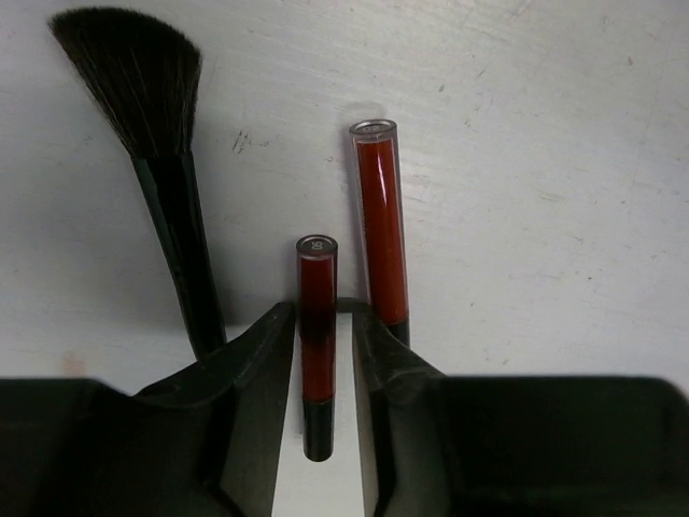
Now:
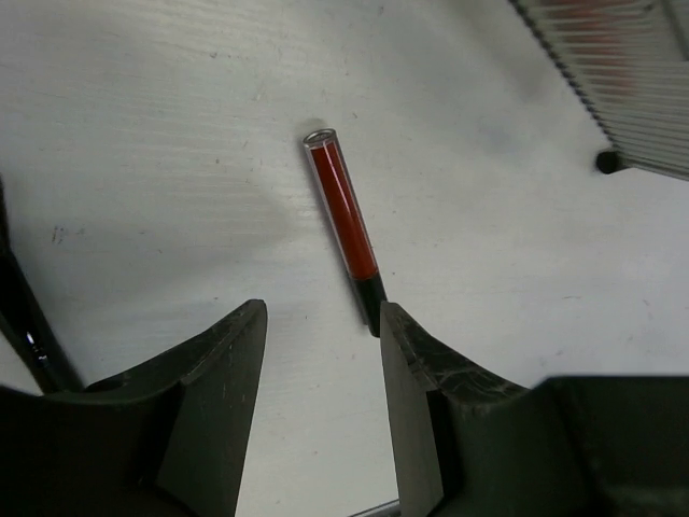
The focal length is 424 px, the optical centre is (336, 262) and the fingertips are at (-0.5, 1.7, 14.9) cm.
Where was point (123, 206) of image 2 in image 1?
[319, 122]
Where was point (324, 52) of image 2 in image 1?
out of view
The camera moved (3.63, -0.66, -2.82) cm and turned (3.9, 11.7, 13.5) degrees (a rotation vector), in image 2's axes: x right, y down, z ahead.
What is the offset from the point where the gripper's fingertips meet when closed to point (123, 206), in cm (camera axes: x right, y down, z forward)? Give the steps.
Match in image 1: (319, 122)
Lens distortion: small
With the camera's turn undone = (319, 122) rotated by (-3.9, -11.7, -13.5) degrees = (202, 167)
Parallax in x = 202 - 123 = 79 px
Pixels from centre = 202 - 336 = -134 px
Depth = (focal length · move right - pixels from centre · move ahead) / parallax = (424 · 3.63 - (-134) · (-2.82)) / 79 = (1539.12 - 377.88) / 79 = 1161.24 / 79 = 14.7 cm
Right of the camera = (x - centre x) · depth / focal length = (123 - 336) · 14.7 / 424 = -7.4 cm
Down from the camera = (y - centre y) · depth / focal length = (206 - 262) · 14.7 / 424 = -1.9 cm
From the fingertips = (right, down, depth) - fingertips = (-7.4, -1.9, 14.7) - (-0.5, 1.7, 14.9) = (-6.9, -3.6, -0.2) cm
Between the fingers? no
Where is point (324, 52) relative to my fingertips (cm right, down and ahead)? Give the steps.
Match in image 1: out of view, so can't triangulate
Estimated depth ≈ 15.1 cm
Right of the camera = (x - centre x) · depth / focal length = (324 - 336) · 15.1 / 424 = -0.4 cm
Down from the camera = (y - centre y) · depth / focal length = (52 - 262) · 15.1 / 424 = -7.5 cm
From the fingertips = (right, down, depth) - fingertips = (-0.4, -7.5, 15.1) - (-0.5, 1.7, 14.9) = (0.1, -9.2, 0.2) cm
Between the fingers? no
